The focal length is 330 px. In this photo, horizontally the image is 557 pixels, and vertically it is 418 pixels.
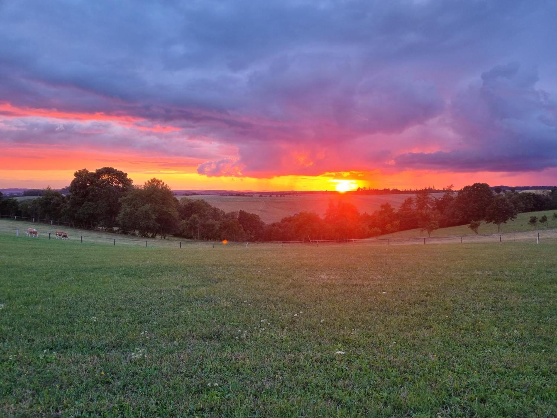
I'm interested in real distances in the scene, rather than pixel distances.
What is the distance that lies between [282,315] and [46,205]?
84.2m

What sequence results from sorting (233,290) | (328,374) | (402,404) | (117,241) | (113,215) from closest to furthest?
(402,404) < (328,374) < (233,290) < (117,241) < (113,215)

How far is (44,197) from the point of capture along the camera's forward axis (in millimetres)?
74312

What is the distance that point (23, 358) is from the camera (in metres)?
6.24

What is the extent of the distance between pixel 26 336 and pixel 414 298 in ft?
35.2

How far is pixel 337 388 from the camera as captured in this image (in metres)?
5.36

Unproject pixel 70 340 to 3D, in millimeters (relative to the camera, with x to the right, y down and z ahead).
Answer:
(-4497, 2839, 7160)

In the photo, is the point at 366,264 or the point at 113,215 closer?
the point at 366,264

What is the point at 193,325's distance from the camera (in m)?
8.20

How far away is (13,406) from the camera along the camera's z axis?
4738mm

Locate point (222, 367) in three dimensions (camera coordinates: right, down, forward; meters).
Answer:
(-1.01, 2.86, 5.98)

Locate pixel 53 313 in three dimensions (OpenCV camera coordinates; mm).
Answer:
(-6086, 2823, 8961)

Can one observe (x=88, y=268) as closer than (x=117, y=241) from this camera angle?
Yes

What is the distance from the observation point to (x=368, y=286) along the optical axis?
518 inches

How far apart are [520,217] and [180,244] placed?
78715 mm

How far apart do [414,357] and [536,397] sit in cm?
188

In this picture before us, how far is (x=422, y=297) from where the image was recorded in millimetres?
11039

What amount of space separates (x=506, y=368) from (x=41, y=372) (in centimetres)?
828

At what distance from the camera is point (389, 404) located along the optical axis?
4891 mm

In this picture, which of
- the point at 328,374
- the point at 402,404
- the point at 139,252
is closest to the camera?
the point at 402,404

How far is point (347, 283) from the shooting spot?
44.8ft

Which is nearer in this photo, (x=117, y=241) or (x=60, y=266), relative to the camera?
(x=60, y=266)

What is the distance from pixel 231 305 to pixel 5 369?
5.45 metres
